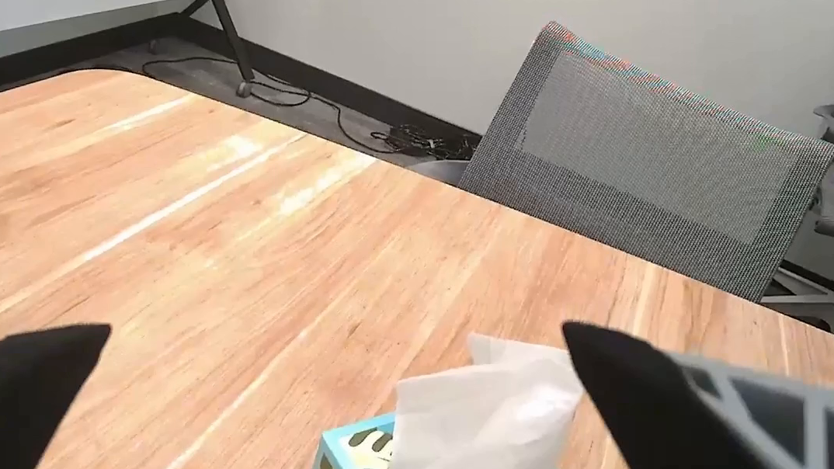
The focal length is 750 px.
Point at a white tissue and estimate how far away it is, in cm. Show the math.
Position in the image: (491, 437)
Edge pixels: (393, 432), (562, 454)
Size in the image = sqrt((562 - 393)^2 + (454 - 432)^2) = 170 px
True size ≈ 7.5 cm
Depth = focal length * true size / size in the image = 750 * 7.5 / 170 = 33.1 cm
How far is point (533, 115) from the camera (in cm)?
114.2
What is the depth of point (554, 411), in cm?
30.0
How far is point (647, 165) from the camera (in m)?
1.04
